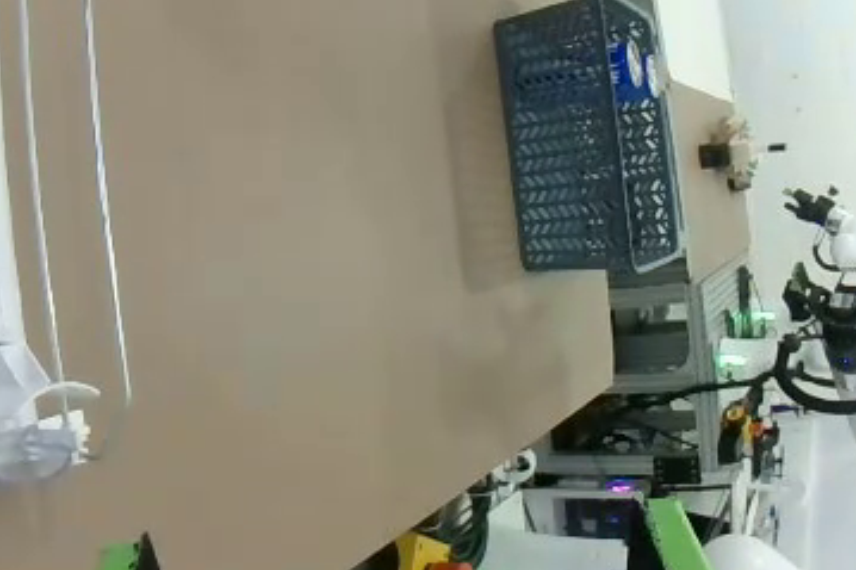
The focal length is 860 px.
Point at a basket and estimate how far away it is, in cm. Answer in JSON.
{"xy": [592, 160], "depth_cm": 86.3}
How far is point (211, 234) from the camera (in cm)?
52.0
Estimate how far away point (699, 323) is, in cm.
252.9
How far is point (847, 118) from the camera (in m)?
3.635
